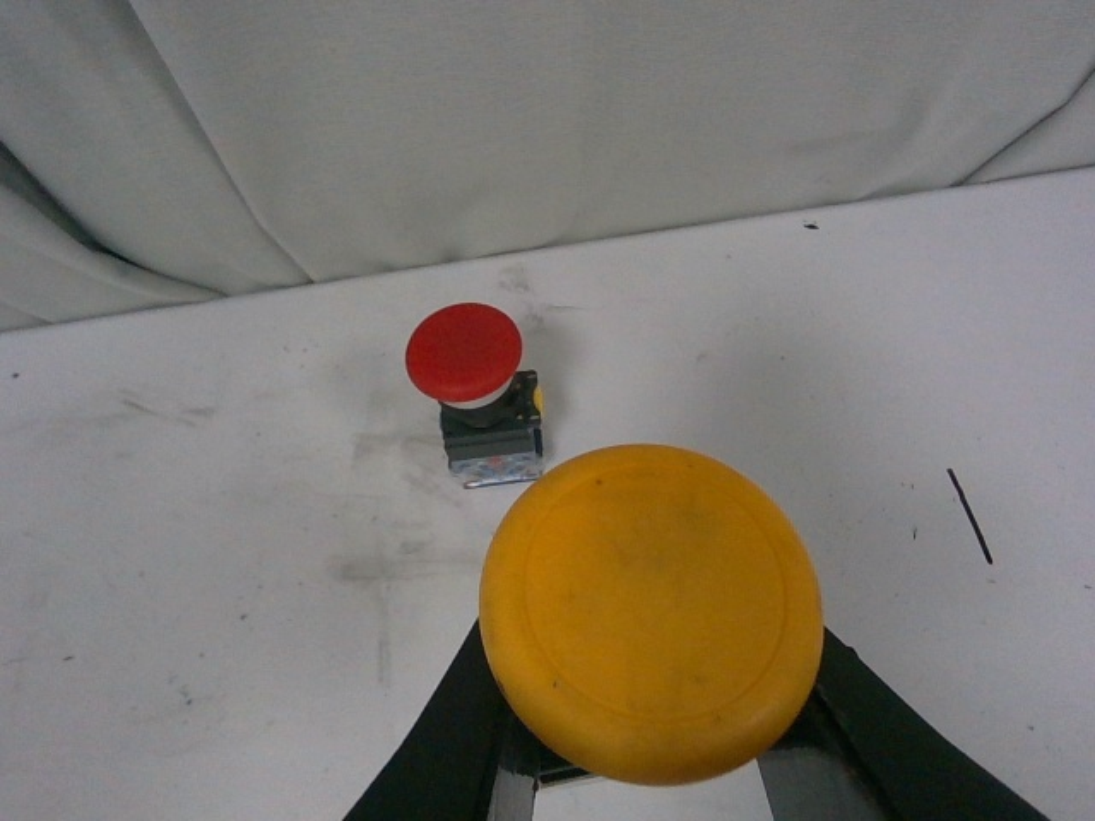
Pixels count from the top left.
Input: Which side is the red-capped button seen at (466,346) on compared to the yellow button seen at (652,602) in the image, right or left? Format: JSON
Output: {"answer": "left"}
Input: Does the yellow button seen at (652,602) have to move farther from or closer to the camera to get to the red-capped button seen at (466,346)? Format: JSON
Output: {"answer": "farther"}
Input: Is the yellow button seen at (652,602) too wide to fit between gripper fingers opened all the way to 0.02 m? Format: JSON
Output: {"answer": true}
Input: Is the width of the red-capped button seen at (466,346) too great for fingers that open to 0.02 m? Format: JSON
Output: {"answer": true}
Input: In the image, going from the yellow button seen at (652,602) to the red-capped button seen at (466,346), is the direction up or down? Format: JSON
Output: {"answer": "up"}
